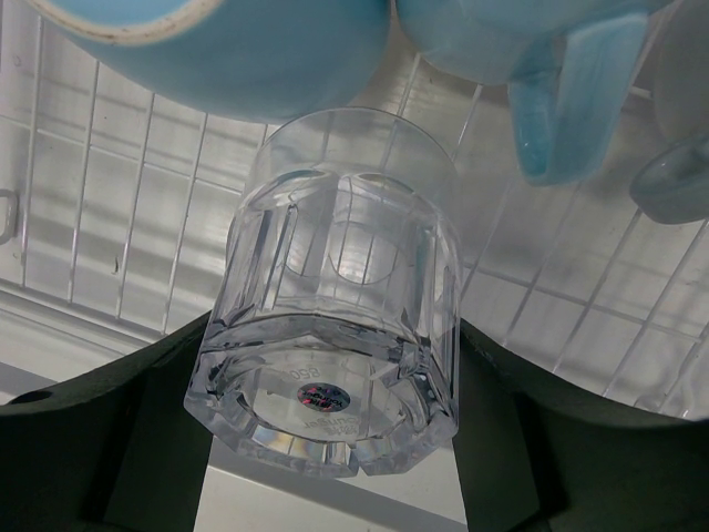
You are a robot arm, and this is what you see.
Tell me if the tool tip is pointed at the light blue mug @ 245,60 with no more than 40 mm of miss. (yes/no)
No

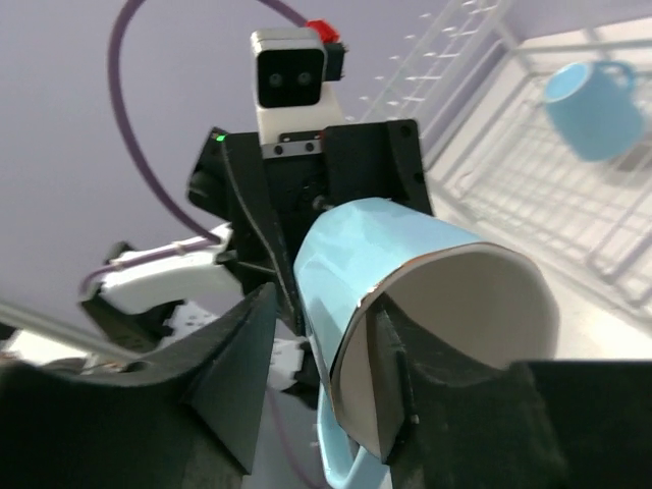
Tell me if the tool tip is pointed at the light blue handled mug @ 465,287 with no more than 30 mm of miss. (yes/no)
No

